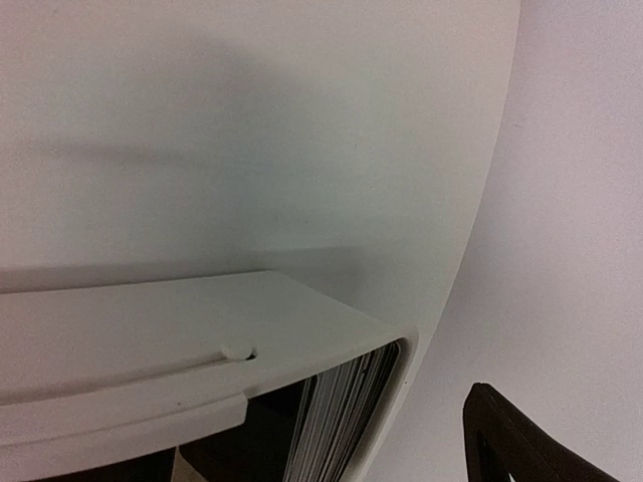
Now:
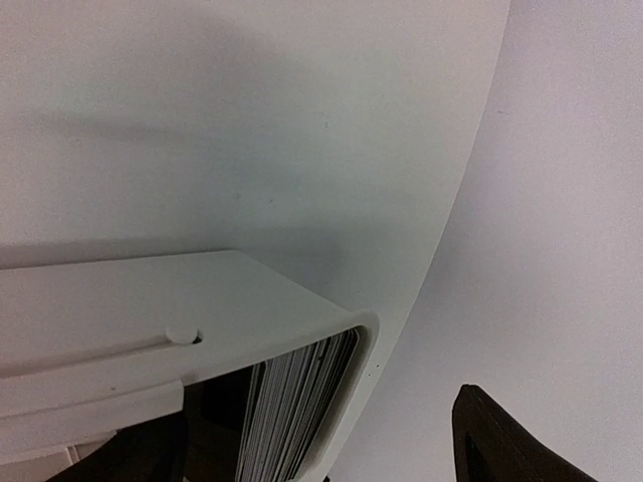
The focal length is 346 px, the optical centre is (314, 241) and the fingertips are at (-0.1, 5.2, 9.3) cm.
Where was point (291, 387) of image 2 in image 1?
[338, 399]
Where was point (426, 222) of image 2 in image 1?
[449, 238]
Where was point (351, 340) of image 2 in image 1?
[392, 353]
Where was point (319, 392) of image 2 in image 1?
[363, 403]
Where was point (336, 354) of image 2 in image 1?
[378, 367]
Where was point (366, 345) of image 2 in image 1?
[406, 357]
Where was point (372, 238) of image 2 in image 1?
[398, 255]
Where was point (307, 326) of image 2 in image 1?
[355, 340]
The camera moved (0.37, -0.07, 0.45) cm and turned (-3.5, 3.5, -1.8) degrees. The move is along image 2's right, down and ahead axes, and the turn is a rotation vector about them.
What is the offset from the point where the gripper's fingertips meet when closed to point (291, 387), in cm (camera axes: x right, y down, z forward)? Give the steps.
Match in image 1: (338, 399)
Lens distortion: too large to triangulate
Depth ≈ 9.2 cm
Right of the camera ≈ -0.6 cm
Down from the camera ≈ 4.1 cm
From the fingertips = (right, down, depth) − fingertips = (-0.6, 4.1, 9.2) − (-0.1, 5.2, 9.3) = (-0.5, -1.1, -0.1) cm
Between the fingers? maybe
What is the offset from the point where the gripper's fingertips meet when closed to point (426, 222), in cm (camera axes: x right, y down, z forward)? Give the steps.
Match in image 1: (449, 238)
Lens distortion: small
With the camera's turn undone = (449, 238) rotated by (3.5, -3.5, 1.8) degrees = (426, 221)
Parallax in y = 221 − 222 = -1 px, too small to triangulate
Depth ≈ 24.8 cm
Right of the camera ≈ 8.3 cm
Down from the camera ≈ -1.4 cm
From the fingertips = (right, down, depth) − fingertips = (8.3, -1.4, 24.8) − (-0.1, 5.2, 9.3) = (8.4, -6.6, 15.5) cm
Between the fingers? no
